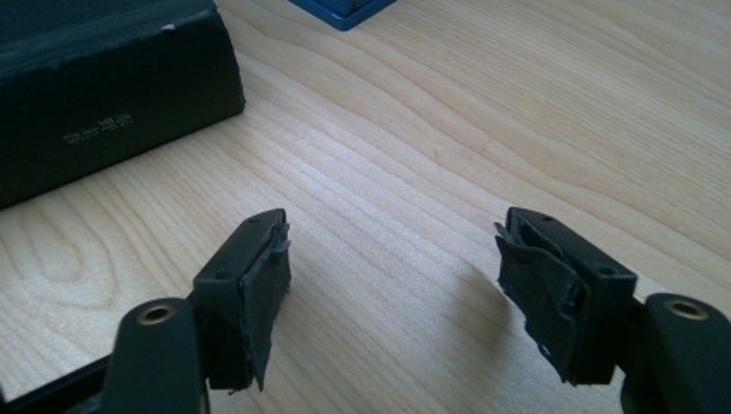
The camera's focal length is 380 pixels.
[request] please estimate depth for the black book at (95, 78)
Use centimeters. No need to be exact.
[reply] The z-distance from the camera to the black book at (95, 78) is 10 centimeters.
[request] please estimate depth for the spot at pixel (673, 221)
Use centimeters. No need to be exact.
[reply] The z-distance from the camera to the spot at pixel (673, 221) is 12 centimeters.
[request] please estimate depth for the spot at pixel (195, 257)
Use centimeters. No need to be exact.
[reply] The z-distance from the camera to the spot at pixel (195, 257) is 11 centimeters.
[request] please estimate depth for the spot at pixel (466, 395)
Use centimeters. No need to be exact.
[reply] The z-distance from the camera to the spot at pixel (466, 395) is 9 centimeters.
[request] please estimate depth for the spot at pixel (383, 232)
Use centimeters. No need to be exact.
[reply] The z-distance from the camera to the spot at pixel (383, 232) is 12 centimeters.
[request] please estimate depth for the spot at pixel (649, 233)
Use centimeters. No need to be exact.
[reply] The z-distance from the camera to the spot at pixel (649, 233) is 12 centimeters.
